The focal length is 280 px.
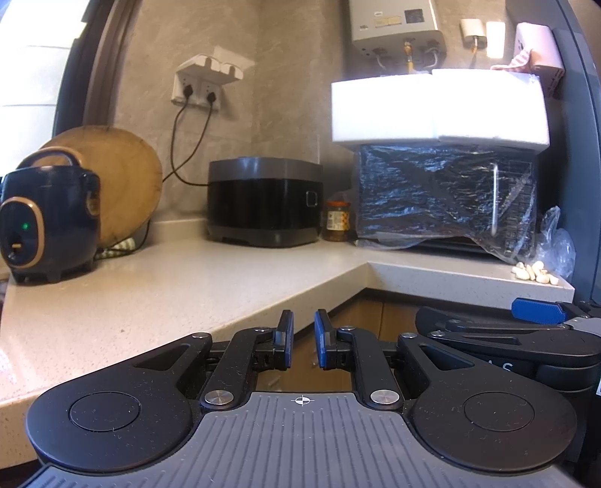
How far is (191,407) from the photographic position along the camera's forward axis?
0.059 meters

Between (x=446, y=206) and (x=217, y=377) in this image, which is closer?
(x=217, y=377)

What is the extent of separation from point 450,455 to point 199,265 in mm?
492

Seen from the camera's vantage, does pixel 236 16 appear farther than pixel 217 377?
Yes

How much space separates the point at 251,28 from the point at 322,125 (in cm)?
62.1

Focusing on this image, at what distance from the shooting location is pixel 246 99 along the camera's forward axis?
3.300 ft

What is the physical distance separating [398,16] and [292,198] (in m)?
0.842

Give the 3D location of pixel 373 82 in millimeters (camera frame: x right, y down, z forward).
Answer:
(178, -428, 611)

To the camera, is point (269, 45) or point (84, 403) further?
point (269, 45)

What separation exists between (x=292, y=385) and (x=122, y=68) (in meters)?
0.926

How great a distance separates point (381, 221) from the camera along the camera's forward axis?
2.290 ft

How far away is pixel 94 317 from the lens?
0.237 meters

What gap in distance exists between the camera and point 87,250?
1.214 ft

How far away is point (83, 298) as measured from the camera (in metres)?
0.278

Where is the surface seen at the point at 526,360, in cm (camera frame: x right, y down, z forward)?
(9.1, 4.3, 8.3)

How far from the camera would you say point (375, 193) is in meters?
0.696

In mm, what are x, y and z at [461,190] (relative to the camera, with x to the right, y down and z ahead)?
(361, -142, 567)

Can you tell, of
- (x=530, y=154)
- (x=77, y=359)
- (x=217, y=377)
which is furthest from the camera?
(x=530, y=154)

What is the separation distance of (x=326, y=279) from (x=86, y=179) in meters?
0.411

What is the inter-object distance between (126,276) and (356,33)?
110.7 centimetres

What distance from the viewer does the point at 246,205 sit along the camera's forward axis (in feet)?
2.273

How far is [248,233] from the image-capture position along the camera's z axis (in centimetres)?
70.1

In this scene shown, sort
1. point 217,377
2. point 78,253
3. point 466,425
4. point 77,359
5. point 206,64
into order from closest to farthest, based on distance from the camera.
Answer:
point 466,425
point 217,377
point 77,359
point 78,253
point 206,64
